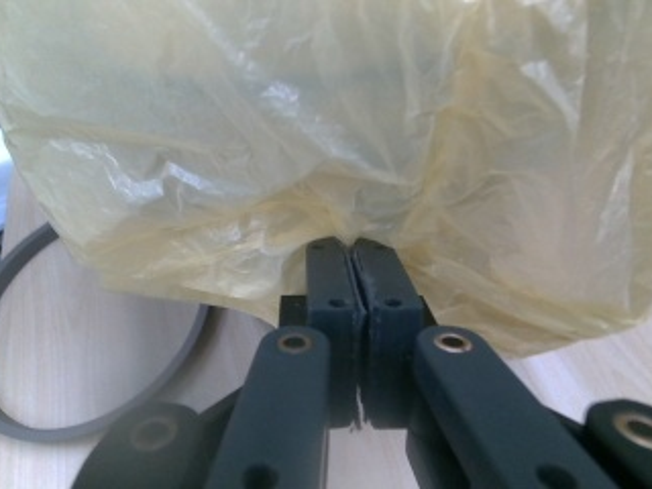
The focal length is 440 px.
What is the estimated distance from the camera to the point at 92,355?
33.0 centimetres

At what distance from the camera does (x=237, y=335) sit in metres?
0.327

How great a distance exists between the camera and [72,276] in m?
0.374

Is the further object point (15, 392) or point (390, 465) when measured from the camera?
point (15, 392)

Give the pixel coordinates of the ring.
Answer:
(7, 398)

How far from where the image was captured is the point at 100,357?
1.079 ft

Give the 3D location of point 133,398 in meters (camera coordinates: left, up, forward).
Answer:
(0.137, -0.109, 0.308)

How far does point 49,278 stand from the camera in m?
0.375

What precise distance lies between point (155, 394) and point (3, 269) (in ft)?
0.640

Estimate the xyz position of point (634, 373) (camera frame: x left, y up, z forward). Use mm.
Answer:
(-195, -82, 287)

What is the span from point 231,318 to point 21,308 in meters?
0.188

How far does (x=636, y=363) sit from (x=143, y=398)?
0.330 meters

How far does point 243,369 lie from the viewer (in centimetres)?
31.2

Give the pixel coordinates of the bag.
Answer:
[365,133]

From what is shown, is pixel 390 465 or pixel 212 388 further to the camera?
pixel 212 388

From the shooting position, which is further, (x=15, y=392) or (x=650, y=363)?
(x=15, y=392)

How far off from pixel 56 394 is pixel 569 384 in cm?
35.5

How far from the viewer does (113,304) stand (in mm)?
353

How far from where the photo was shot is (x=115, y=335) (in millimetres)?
338
